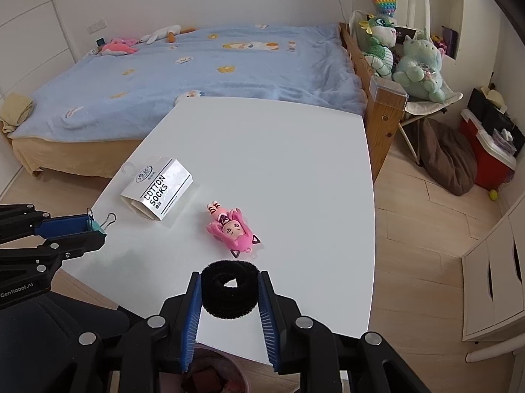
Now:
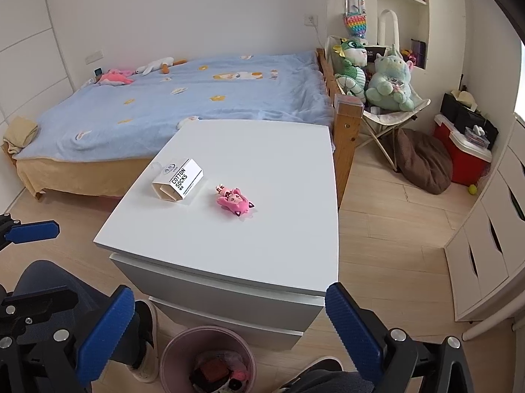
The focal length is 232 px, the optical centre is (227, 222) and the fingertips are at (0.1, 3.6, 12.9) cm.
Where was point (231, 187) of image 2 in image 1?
[229, 206]
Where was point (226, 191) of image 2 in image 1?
[221, 212]
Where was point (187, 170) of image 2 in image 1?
[168, 177]
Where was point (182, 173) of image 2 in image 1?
[161, 182]
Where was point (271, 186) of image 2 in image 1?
[288, 206]
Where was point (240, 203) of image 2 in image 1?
[239, 238]
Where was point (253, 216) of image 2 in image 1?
[258, 255]
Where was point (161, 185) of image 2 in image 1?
[132, 200]
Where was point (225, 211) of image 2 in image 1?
[218, 244]
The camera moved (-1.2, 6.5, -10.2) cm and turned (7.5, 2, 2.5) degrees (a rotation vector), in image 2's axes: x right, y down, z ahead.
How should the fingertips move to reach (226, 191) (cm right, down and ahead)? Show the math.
Match in image 1: (221, 212)
Lens distortion: small
Without the rotation = (221, 212) rotated by (-7.5, -2, -2.5) degrees = (213, 243)
Disparity in y = 243 - 191 = 52 px
Pixels from centre = 243 - 222 = 21 px
Depth = (focal length × move down - pixels from centre × move ahead) / disparity = (232 × 6.5 - 21 × (-10.2)) / 52 = (1508 - (-214.2)) / 52 = 1722.2 / 52 = 33.1 cm
Right of the camera = (x - centre x) × depth / focal length = (226 - 227) × 33.1 / 232 = -0.1 cm
Down from the camera = (y - centre y) × depth / focal length = (191 - 222) × 33.1 / 232 = -4.4 cm
Offset = (right, down, depth) - fingertips = (-0.1, -4.4, 33.1) - (0.1, 3.6, 12.9) = (-0.2, -8.0, 20.2) cm
Between the fingers? no
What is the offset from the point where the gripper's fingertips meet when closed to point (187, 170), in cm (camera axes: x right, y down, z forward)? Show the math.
Match in image 1: (168, 177)
Lens distortion: small
Without the rotation = (168, 177) rotated by (-7.5, -2, -2.5) degrees = (159, 210)
Disparity in y = 210 - 170 = 40 px
Pixels from centre = 210 - 222 = -12 px
Depth = (focal length × move down - pixels from centre × move ahead) / disparity = (232 × 6.5 - (-12) × (-10.2)) / 40 = (1508 - 122.4) / 40 = 1385.6 / 40 = 34.6 cm
Right of the camera ≈ -6.3 cm
Down from the camera ≈ -8.1 cm
Offset = (right, down, depth) - fingertips = (-6.3, -8.1, 34.6) - (0.1, 3.6, 12.9) = (-6.4, -11.7, 21.7) cm
Between the fingers? no
